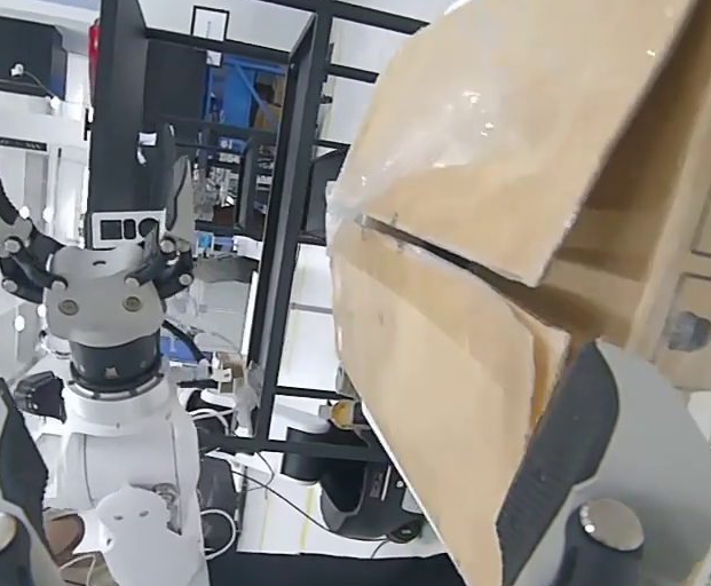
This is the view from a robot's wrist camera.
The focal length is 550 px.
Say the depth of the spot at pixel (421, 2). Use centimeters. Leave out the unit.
224.6

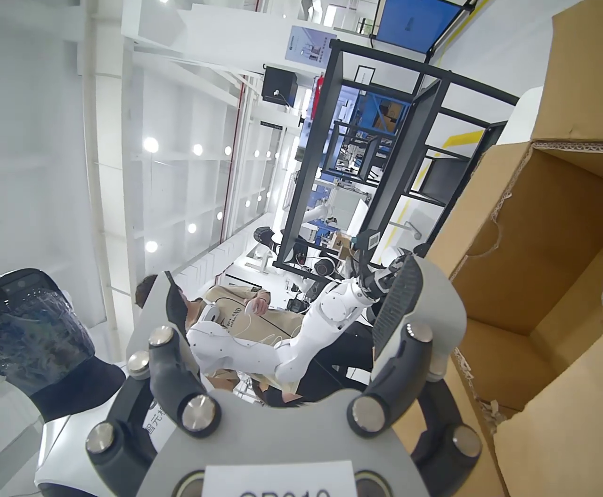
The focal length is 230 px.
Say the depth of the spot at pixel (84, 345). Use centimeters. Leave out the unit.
40.6

